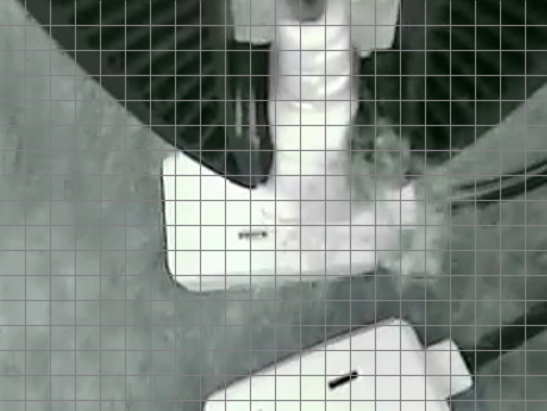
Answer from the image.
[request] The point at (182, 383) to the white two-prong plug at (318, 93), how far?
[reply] 0.122 metres.
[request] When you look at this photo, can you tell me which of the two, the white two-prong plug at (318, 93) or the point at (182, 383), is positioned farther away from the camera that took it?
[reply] The point at (182, 383).
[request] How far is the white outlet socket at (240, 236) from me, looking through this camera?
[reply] 0.205 metres.
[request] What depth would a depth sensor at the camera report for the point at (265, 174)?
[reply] 0.131 metres.
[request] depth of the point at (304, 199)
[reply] 0.134 metres.
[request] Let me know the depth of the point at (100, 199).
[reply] 0.236 metres.
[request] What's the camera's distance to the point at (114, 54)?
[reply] 0.108 metres.
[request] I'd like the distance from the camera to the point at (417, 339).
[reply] 0.204 metres.
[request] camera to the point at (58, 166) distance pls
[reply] 0.239 metres.
